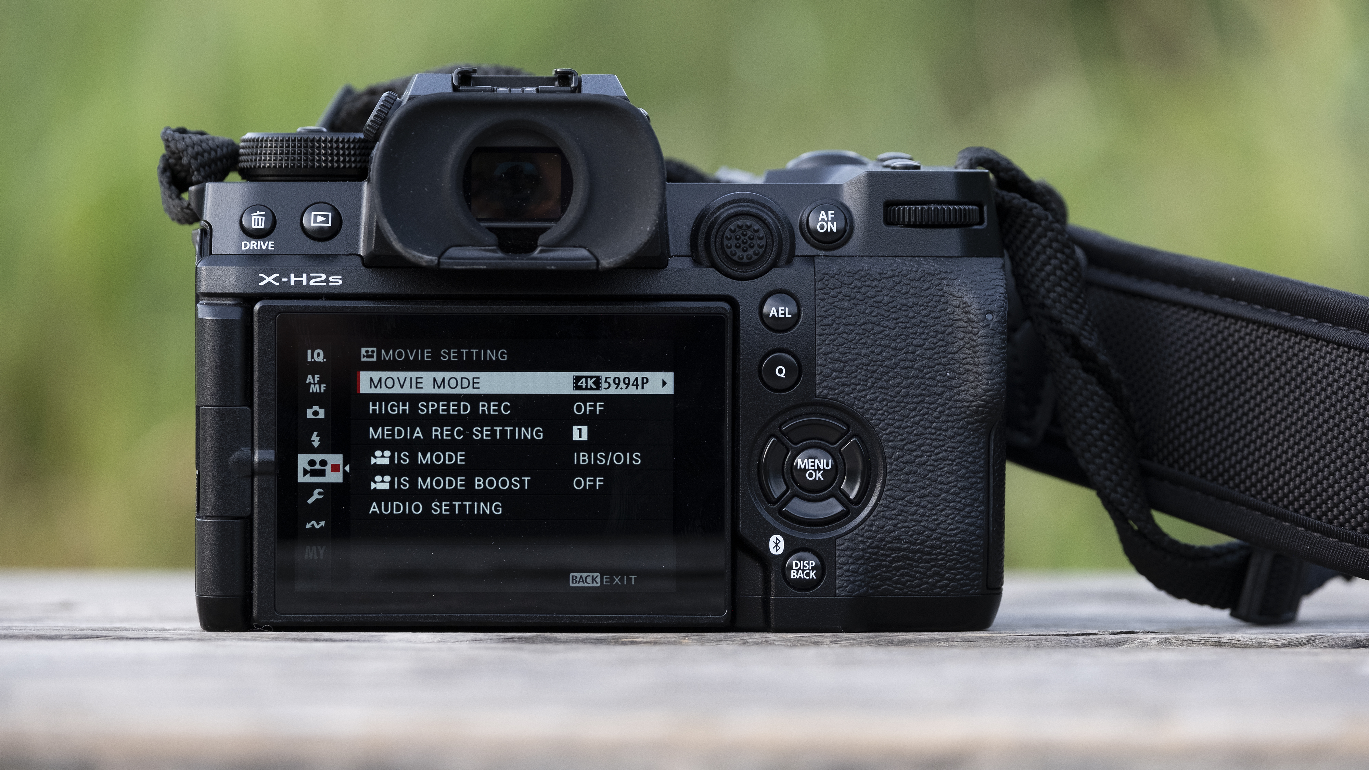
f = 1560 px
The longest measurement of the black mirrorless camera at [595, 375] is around 0.13 m.
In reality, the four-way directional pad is 0.02 m wide.
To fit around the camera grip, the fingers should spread 0.03 m.
